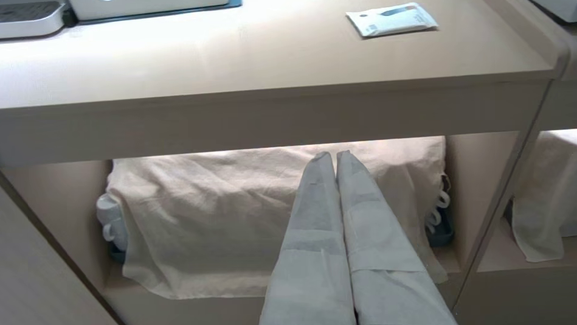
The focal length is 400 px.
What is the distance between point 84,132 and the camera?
1.864ft

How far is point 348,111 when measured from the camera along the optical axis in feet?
1.80

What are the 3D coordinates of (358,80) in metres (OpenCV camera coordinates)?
(0.091, -0.107, 0.522)

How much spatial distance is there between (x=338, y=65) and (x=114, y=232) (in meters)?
0.61

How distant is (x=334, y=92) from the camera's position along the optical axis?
0.53 meters

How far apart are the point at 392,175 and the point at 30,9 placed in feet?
2.44

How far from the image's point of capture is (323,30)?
0.65m

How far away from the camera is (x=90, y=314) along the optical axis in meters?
0.91

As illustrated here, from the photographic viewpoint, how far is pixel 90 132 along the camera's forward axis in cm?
56.8

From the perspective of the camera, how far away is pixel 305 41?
620 millimetres

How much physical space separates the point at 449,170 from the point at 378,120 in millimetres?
396

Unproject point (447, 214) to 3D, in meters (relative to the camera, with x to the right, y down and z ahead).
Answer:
(0.354, 0.117, 0.868)

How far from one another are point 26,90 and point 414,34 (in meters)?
0.57

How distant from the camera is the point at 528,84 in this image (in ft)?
1.73

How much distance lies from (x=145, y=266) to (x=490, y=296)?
81.3 centimetres

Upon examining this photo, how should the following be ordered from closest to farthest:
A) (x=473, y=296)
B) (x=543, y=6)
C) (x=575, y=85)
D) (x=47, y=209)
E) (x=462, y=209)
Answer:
(x=575, y=85) < (x=543, y=6) < (x=47, y=209) < (x=462, y=209) < (x=473, y=296)

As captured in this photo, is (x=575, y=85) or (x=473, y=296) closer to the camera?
(x=575, y=85)

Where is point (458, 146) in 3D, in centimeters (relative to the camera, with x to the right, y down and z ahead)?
(35.4, -3.3, 81.9)

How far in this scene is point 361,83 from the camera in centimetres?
52.0

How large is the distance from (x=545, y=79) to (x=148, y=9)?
65.7 cm

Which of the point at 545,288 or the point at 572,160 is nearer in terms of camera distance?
the point at 572,160

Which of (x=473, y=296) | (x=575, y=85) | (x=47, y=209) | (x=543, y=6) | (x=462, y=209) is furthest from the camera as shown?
(x=473, y=296)

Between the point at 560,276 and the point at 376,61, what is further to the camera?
the point at 560,276
